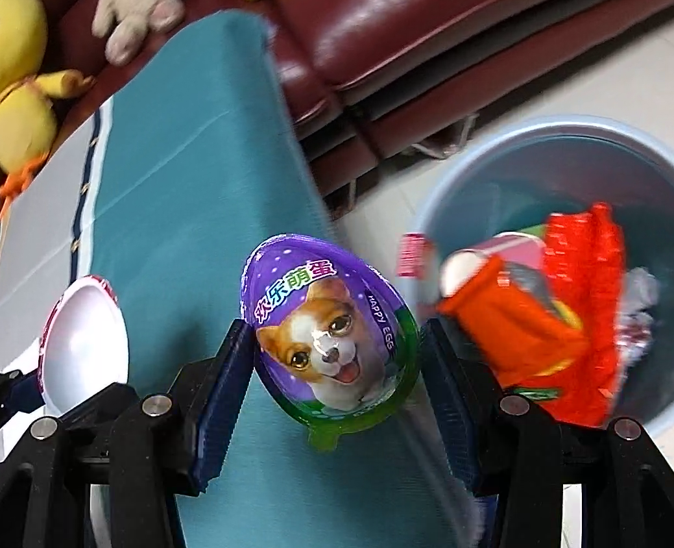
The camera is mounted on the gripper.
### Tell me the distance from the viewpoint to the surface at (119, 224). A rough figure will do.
0.34 meters

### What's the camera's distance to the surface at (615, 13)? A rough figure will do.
0.48 meters

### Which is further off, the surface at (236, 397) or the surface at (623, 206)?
the surface at (623, 206)

